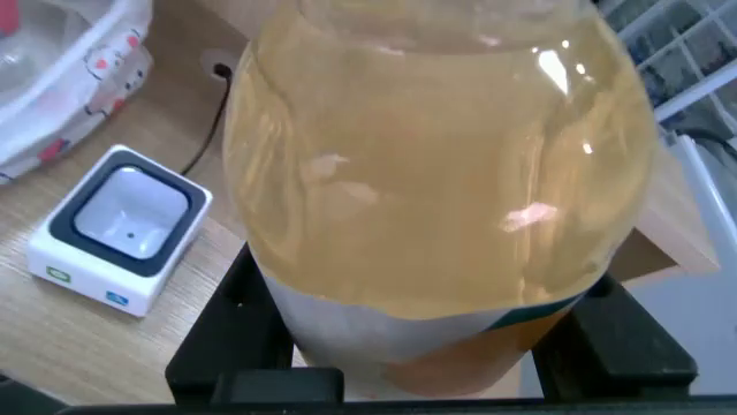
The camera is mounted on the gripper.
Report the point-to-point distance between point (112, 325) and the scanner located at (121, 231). ~7.5 centimeters
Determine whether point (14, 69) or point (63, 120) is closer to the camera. point (63, 120)
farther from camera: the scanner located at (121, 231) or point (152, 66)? point (152, 66)
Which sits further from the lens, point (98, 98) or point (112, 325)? point (98, 98)
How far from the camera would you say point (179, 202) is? ~33.7 centimeters
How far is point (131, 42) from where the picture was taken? ~37.0 centimeters
